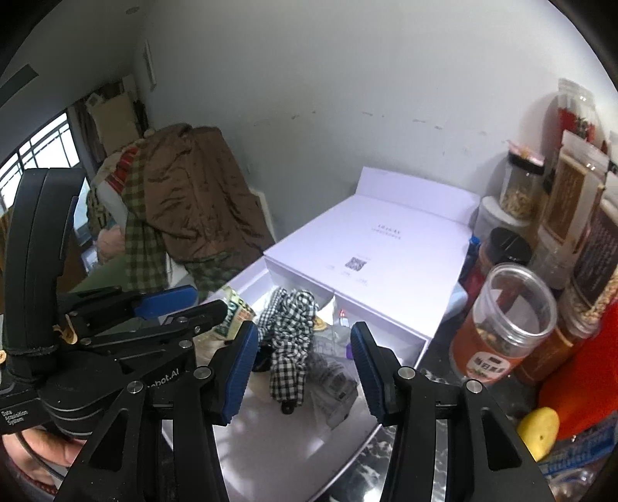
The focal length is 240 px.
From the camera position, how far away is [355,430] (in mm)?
180

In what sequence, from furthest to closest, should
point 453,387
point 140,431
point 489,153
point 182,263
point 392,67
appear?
point 182,263 > point 392,67 > point 489,153 > point 453,387 > point 140,431

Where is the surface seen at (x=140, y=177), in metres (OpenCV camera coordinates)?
(-0.480, -0.252, 0.539)

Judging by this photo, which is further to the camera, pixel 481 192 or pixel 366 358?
pixel 481 192

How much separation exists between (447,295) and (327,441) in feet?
0.611

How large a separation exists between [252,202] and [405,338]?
709 mm

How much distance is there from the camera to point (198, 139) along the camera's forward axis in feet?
2.099

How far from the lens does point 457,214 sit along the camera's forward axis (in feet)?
1.032

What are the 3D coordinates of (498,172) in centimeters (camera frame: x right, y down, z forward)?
(28.4, -13.5, 24.4)

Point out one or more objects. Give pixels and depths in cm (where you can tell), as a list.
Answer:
- red container [583,370]
- dark-lidded jar [502,247]: 18.9 cm
- orange label [467,346]: 18.2 cm
- yellow fruit [539,429]
- dark marbled counter [369,468]
- white drawer box [390,247]: 28.4 cm

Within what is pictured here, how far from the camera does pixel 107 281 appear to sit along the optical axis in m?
0.728

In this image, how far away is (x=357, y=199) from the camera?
40.6cm

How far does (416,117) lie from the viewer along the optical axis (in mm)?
299

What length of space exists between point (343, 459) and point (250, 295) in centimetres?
22.8

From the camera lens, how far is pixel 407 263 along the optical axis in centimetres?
25.6

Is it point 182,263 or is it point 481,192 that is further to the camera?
point 182,263

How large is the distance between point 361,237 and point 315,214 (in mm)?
365

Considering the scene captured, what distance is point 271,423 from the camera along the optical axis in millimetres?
197
